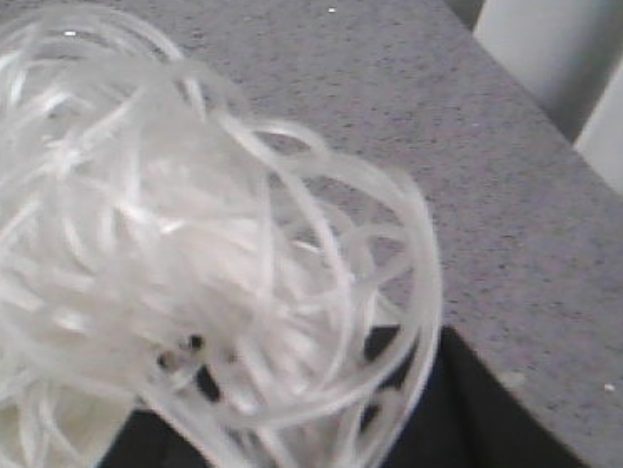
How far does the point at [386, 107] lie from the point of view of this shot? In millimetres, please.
567 mm, roughly.
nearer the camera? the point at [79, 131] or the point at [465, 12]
Closer: the point at [79, 131]
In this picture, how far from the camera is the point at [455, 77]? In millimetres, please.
I'd estimate 603 mm.
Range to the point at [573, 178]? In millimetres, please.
Depth: 554 mm.
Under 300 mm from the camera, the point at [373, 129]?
Nope.
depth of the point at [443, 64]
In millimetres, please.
It's about 611 mm away.
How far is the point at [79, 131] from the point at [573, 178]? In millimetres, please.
~418 mm
